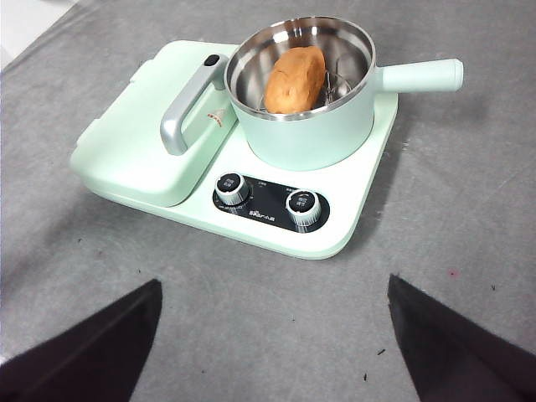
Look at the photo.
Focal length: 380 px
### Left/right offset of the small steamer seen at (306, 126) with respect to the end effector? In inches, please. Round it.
Right 1 in

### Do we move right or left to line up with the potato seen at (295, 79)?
Right

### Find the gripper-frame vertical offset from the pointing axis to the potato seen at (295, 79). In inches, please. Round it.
Up 2 in

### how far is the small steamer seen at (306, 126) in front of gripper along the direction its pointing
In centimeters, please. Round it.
25 cm

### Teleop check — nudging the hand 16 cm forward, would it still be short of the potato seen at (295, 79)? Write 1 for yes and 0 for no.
1

